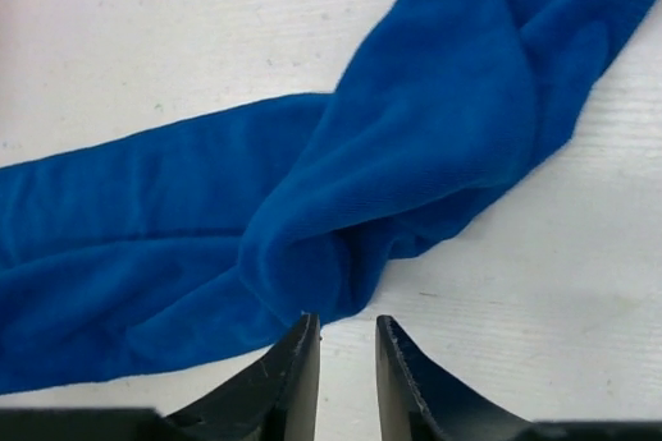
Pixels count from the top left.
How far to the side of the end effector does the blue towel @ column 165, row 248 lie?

About 11.3 centimetres to the left.

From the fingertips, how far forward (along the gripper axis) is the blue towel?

That'd be 12.4 centimetres.

